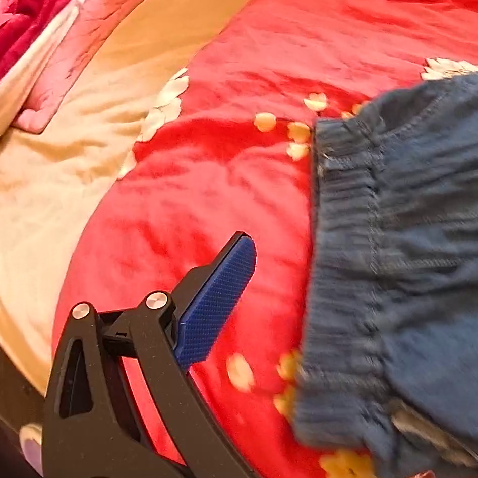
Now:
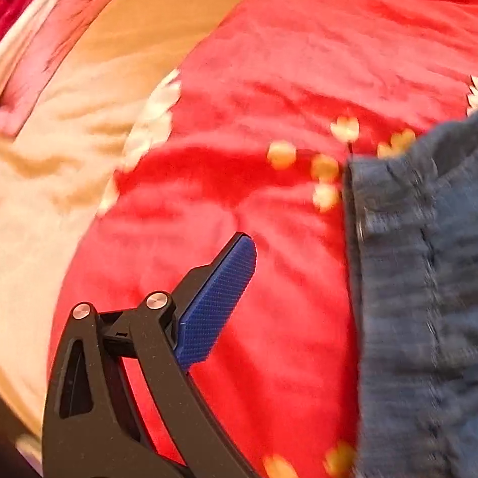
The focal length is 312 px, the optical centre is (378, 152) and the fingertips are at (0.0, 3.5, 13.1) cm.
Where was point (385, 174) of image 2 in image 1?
[341, 127]
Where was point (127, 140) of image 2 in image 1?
[144, 122]
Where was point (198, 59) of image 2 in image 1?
[202, 58]
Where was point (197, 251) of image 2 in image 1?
[198, 194]
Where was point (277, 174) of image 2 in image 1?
[261, 136]
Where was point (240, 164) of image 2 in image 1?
[233, 131]
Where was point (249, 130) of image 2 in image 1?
[241, 106]
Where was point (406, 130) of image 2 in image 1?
[365, 101]
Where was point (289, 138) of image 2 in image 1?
[271, 110]
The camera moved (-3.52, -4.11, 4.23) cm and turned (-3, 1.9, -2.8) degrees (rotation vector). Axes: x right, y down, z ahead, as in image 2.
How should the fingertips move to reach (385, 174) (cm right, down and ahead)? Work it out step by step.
Same point in image 1: (341, 127)
Lens distortion: small
With the camera's turn undone = (341, 127) rotated by (3, -1.9, 2.8) degrees = (332, 108)
Shift in y = 108 - 174 = -66 px
Pixels from centre = 108 - 152 = -44 px
Depth = (focal length * move down - pixels from centre * move ahead) / shift = (312 * (-4.11) - (-44) * 4.23) / (-66) = (-1282.32 - (-186.12)) / (-66) = -1096.2 / (-66) = 16.6 cm
Right of the camera = (x - centre x) * depth / focal length = (385 - 378) * 16.6 / 312 = 0.4 cm
Down from the camera = (y - centre y) * depth / focal length = (174 - 152) * 16.6 / 312 = 1.2 cm
From the fingertips = (right, down, depth) - fingertips = (0.4, 1.2, 16.6) - (0.0, 3.5, 13.1) = (0.4, -2.3, 3.5) cm
If I closed now, would that point be between the fingertips? no
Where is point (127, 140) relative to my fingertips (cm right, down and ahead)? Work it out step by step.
Same point in image 1: (144, 122)
Lens distortion: too large to triangulate
Depth by eye: about 17.0 cm
Right of the camera: about -18.1 cm
Down from the camera: about -0.9 cm
From the fingertips = (right, down, depth) - fingertips = (-18.1, -0.9, 17.0) - (0.0, 3.5, 13.1) = (-18.1, -4.4, 3.9) cm
If I closed now, would that point be between the fingertips? no
